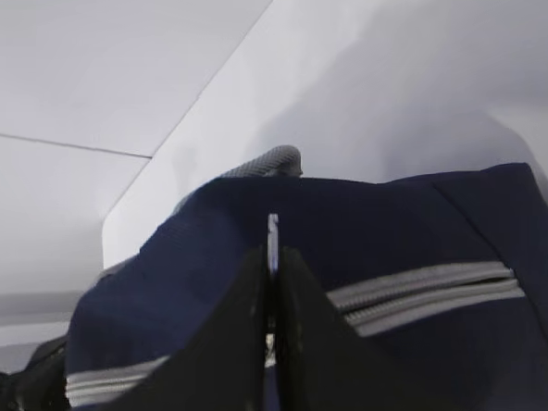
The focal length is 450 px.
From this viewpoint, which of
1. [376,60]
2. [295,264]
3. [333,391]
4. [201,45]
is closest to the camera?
[333,391]

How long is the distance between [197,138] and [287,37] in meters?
0.21

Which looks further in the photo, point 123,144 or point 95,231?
point 95,231

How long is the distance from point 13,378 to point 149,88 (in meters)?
0.36

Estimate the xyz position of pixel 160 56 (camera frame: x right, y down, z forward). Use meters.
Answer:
(-0.138, -0.183, 0.549)

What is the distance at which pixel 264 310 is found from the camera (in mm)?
94

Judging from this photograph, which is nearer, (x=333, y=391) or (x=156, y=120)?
(x=333, y=391)

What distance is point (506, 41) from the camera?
0.30 m

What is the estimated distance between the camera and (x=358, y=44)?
1.333 feet

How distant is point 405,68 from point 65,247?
31.04 inches

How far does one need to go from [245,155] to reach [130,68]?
18.0 cm

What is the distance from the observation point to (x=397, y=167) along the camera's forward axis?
14.23 inches

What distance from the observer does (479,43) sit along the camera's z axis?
1.034 ft

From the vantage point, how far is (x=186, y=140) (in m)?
0.66

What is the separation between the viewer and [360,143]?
391mm

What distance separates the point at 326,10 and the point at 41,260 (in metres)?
0.78

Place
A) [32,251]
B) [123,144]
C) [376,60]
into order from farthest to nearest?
1. [32,251]
2. [123,144]
3. [376,60]

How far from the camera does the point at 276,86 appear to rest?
50.2 cm

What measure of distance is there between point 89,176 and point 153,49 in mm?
278

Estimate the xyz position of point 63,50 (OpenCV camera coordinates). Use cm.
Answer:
(-23.4, -17.2, 50.1)

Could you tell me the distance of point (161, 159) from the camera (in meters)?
0.72

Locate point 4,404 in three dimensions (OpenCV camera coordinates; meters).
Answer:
(-0.225, 0.166, 0.390)
